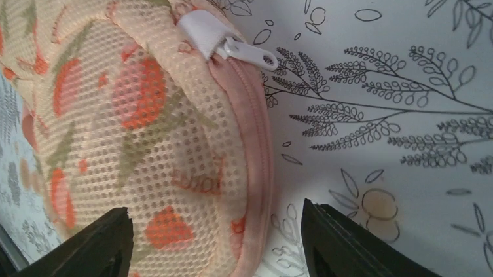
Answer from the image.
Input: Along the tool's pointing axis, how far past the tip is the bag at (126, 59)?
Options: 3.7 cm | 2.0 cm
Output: 3.7 cm
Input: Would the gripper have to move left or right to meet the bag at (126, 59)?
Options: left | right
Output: left
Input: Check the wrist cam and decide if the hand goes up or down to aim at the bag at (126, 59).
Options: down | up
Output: up
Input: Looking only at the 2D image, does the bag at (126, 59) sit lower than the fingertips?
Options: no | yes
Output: no
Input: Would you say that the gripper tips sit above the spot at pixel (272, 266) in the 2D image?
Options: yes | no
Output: yes
